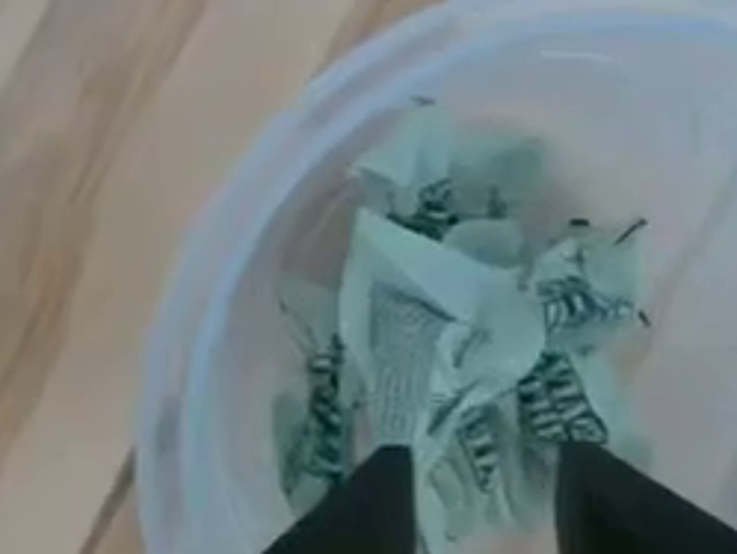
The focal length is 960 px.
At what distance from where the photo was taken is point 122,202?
18.3 centimetres

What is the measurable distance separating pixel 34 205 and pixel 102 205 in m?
0.012

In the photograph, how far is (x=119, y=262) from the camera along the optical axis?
0.184m

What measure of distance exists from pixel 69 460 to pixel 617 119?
128 mm

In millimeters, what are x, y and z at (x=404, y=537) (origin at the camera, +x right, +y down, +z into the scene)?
(3, 22, 78)

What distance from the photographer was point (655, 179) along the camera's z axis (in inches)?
7.71

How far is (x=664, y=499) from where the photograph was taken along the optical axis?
86mm

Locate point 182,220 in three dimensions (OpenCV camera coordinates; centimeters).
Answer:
(-3.5, -1.0, 18.5)

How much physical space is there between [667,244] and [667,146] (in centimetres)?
2.0

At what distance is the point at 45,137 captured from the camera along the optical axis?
0.587ft

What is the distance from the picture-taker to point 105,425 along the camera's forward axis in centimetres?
18.9

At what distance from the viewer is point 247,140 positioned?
0.184 metres

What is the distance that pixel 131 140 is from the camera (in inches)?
7.14

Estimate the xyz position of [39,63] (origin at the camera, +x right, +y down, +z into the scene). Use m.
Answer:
(-0.059, -0.038, 0.177)

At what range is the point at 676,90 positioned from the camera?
0.192m
